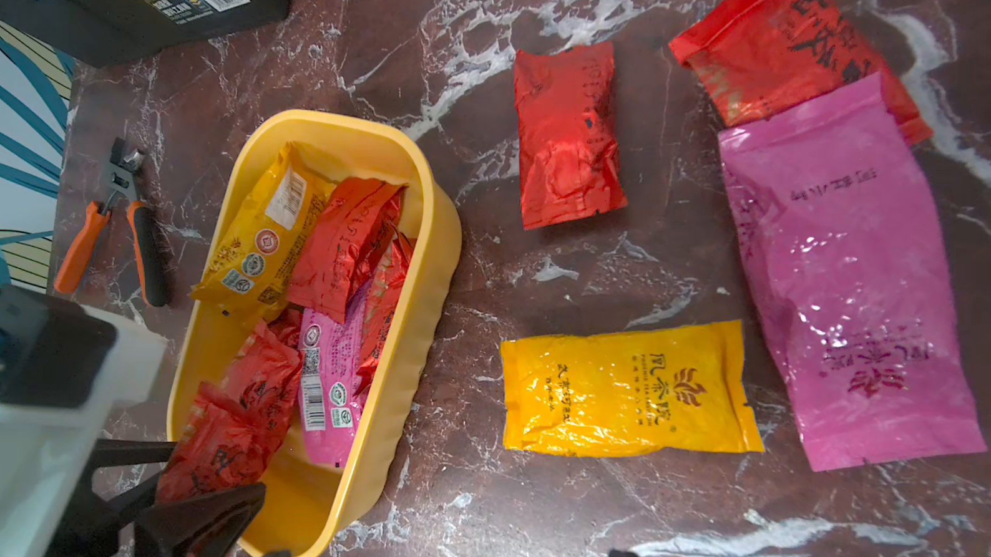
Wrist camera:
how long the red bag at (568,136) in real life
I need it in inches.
3.6
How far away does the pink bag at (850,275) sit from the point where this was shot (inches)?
6.3
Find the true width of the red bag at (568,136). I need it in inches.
1.9
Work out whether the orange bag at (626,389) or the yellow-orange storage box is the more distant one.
yellow-orange storage box
